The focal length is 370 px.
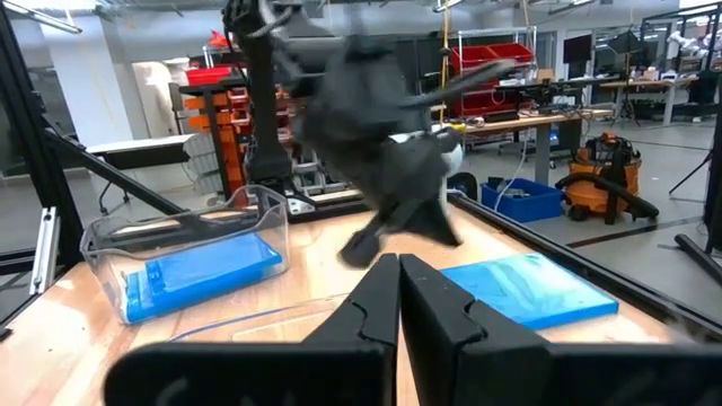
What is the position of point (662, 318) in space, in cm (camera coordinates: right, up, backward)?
(29.6, -11.4, -35.7)

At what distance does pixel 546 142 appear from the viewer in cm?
284.0

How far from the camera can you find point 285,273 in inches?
21.04

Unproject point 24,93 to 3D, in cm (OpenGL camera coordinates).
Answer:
(-52.6, 17.1, -56.0)

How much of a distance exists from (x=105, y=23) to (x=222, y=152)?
122.46 inches

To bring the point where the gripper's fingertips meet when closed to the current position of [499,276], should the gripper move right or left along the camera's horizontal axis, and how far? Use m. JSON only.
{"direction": "right", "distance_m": 0.159}

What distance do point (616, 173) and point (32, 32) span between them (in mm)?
5877

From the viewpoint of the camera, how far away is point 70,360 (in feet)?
1.28

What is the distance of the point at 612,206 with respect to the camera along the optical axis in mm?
2437

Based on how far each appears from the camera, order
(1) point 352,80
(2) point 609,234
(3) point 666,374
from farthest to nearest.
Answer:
1. (2) point 609,234
2. (1) point 352,80
3. (3) point 666,374

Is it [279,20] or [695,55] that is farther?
[695,55]

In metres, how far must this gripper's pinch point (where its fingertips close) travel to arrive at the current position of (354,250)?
0.23

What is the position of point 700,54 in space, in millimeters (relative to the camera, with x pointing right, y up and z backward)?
(4159, 1842, -4483)

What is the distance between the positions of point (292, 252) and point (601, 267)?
1.428ft

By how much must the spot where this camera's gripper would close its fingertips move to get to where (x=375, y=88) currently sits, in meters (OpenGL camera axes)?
(-0.002, 0.106, -0.170)

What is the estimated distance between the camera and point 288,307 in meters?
0.45

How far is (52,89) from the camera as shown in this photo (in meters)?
4.20

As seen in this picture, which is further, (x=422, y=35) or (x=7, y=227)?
(x=422, y=35)

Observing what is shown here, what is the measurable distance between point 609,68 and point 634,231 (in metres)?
3.18

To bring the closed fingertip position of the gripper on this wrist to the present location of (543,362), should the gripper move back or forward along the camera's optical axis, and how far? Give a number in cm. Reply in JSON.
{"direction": "back", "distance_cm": 7.2}

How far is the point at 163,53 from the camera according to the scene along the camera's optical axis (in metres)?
4.34

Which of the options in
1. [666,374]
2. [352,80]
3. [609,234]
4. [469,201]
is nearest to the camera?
[666,374]

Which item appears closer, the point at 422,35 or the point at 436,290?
the point at 436,290

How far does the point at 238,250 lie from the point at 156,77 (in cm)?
472.1

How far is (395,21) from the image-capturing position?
442.6 cm

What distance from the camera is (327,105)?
27.6cm

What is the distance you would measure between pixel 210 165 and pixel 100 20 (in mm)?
3044
